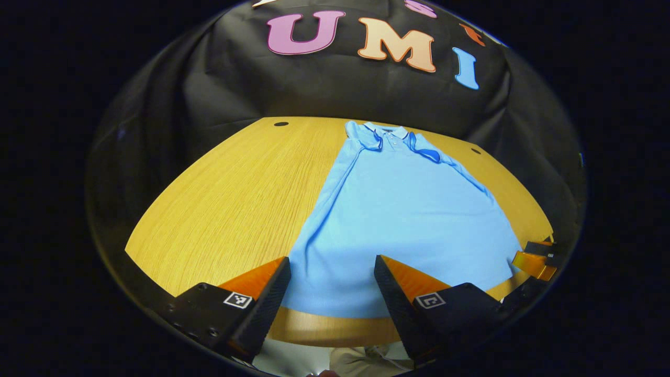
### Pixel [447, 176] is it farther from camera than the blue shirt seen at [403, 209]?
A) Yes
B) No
A

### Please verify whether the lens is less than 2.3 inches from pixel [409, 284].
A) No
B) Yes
A

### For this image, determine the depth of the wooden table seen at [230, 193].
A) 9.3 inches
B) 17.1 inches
A

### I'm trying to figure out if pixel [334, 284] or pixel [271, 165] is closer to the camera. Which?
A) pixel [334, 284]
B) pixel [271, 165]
A

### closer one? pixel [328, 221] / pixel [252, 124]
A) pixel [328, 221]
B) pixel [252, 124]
A

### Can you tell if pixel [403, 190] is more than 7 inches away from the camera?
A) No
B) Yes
B

